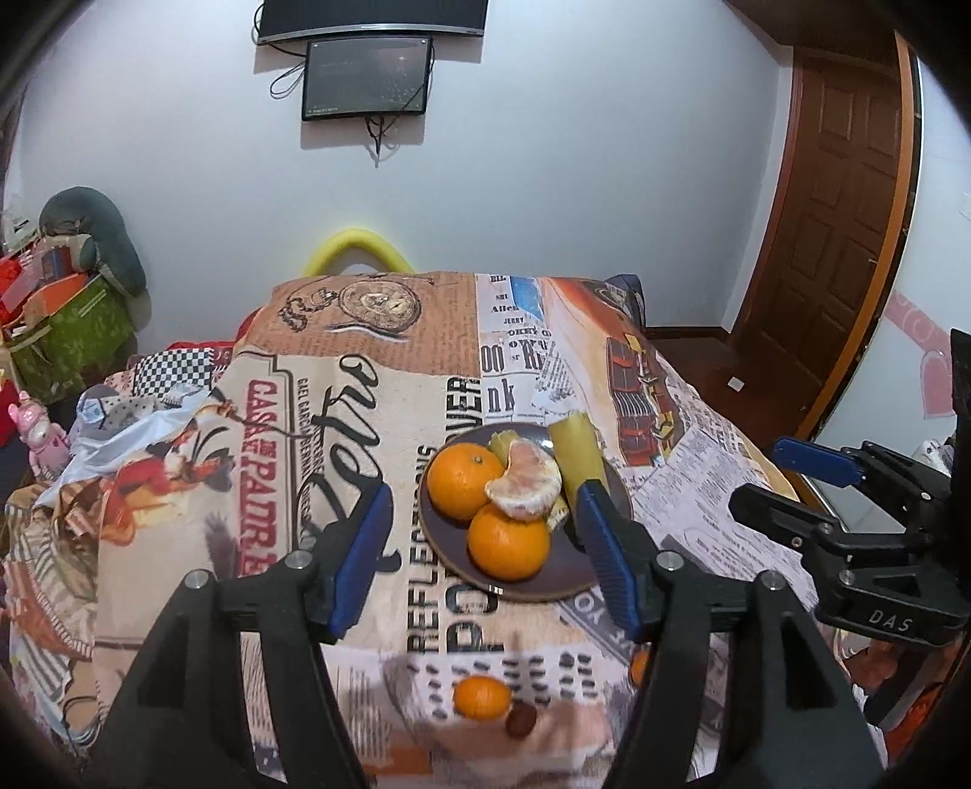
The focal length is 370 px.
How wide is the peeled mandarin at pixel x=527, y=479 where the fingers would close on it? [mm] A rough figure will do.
45 millimeters
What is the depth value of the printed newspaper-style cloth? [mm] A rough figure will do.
367 millimeters
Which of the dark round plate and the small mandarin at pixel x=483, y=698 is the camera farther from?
the dark round plate
